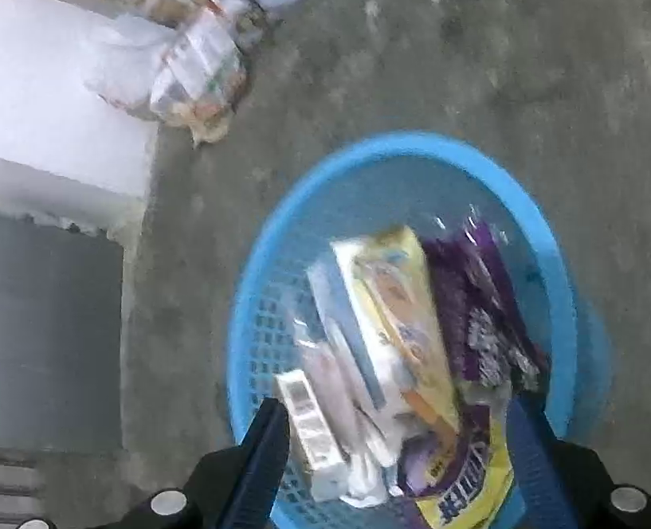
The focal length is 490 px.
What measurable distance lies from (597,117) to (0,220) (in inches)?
49.56

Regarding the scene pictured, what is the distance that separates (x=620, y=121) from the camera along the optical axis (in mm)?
376

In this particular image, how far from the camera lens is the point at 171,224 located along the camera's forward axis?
3.466 ft

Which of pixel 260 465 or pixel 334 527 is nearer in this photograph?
pixel 260 465

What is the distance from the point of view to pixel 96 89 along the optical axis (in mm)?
1165

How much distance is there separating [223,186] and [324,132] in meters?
0.28

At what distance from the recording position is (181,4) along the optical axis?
44.32 inches

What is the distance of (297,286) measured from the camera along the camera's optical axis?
0.37 metres

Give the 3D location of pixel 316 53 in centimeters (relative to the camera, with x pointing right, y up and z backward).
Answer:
(-2.3, 35.1, -76.9)

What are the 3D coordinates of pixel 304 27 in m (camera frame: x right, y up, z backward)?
(-0.049, 0.430, -0.821)

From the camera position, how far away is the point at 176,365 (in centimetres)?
90.9

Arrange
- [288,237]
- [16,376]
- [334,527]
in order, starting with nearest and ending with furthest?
1. [334,527]
2. [288,237]
3. [16,376]

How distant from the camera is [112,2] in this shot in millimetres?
1080

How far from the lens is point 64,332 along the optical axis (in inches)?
42.86

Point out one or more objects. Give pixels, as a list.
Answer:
- blue mesh basket (320,176)

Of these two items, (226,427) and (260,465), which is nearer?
(260,465)

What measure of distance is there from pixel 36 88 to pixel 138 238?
19.98 inches

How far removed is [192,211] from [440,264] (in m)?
0.84
